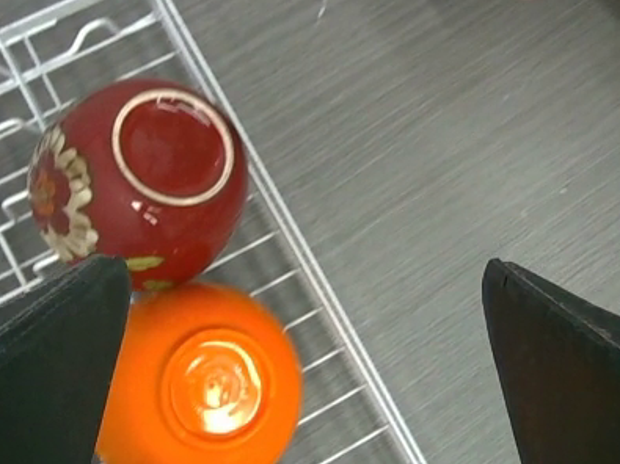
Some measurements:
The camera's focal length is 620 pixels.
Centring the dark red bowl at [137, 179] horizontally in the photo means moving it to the right.
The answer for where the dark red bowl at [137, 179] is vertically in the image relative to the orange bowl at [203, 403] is up.
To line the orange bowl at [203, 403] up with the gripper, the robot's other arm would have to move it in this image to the right.
